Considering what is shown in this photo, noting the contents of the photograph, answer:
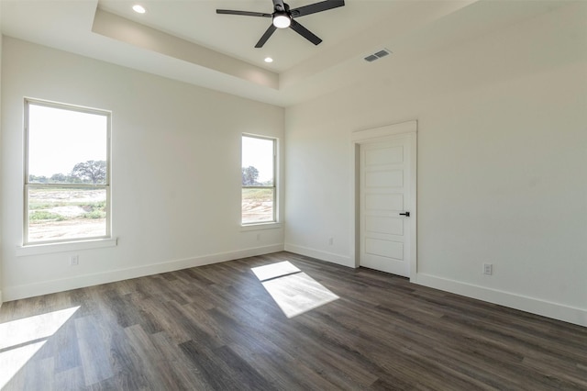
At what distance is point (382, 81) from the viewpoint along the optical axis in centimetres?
437

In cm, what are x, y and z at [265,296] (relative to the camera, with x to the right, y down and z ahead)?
(-35, 127, 347)

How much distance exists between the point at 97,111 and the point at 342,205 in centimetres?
409

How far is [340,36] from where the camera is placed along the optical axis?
379cm

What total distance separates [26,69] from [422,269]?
5780 mm

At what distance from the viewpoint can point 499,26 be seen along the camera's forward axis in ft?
10.3

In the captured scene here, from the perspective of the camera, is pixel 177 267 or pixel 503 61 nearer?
pixel 503 61

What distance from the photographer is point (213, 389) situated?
1.85 m

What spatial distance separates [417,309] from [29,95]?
17.5 feet

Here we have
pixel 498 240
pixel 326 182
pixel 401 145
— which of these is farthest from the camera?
pixel 326 182

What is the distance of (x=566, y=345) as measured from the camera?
7.80 ft

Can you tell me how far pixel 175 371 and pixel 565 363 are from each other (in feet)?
9.70

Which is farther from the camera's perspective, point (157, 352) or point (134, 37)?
point (134, 37)

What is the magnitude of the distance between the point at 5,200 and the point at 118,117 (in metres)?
1.67

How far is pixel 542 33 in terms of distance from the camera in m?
2.94

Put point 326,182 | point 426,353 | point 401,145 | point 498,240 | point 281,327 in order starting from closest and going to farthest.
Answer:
point 426,353 → point 281,327 → point 498,240 → point 401,145 → point 326,182

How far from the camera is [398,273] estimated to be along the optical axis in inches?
171

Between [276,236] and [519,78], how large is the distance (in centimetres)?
467

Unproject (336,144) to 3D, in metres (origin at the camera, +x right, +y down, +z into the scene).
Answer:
(0.79, -0.94, 5.11)

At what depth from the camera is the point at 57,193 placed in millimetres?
3703

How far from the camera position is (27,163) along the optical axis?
138 inches

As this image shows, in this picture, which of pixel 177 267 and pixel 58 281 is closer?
pixel 58 281

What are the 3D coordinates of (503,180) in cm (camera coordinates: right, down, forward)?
(243, -18, 321)
